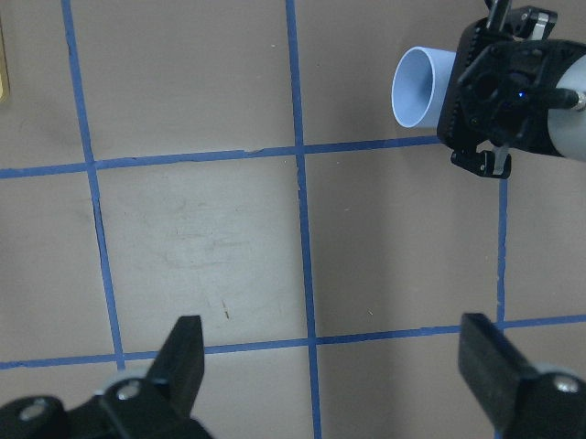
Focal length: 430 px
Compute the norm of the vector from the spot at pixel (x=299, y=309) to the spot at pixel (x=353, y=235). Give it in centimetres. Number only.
11.4
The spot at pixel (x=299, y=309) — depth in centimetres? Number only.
53.1
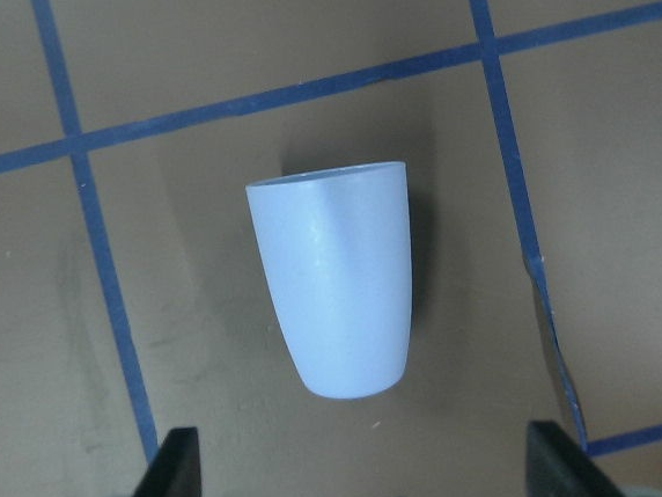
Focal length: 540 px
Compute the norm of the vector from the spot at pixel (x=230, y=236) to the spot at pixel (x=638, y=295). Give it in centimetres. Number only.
23.8
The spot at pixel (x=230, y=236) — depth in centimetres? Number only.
30.5
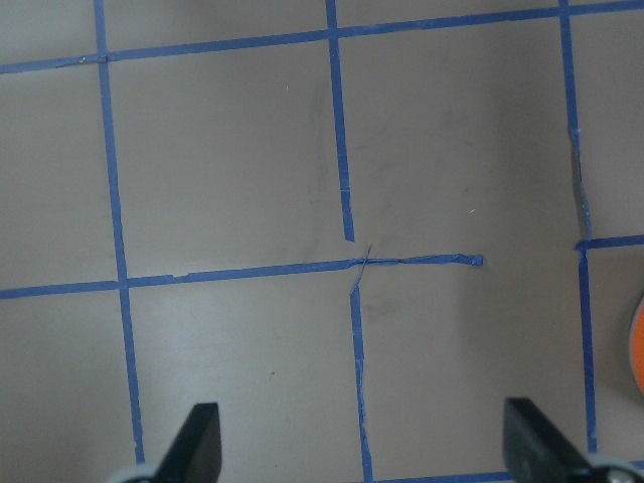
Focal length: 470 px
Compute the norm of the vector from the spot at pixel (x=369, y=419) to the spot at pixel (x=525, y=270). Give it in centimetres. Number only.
22.5
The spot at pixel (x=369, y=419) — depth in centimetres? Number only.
49.0
